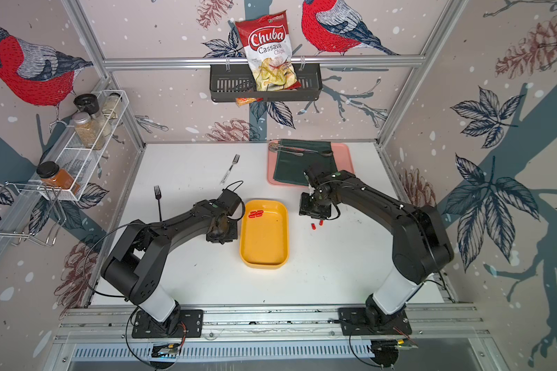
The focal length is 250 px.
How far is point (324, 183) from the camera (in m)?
0.675
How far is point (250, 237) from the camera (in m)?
0.917
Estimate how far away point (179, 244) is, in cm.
53.9
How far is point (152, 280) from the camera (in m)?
0.464
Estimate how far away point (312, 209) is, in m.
0.801
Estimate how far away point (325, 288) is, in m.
0.833
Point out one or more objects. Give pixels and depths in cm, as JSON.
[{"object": "iridescent metal spoon", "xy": [275, 147], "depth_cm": 120.5}, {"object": "dark green cloth napkin", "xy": [296, 170], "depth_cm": 111.9}, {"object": "silver fork", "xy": [236, 160], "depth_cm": 115.8}, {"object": "pink plastic tray", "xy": [342, 153], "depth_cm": 117.9}]
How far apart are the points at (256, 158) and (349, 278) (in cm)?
60.4
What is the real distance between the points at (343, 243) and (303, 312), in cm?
27.5
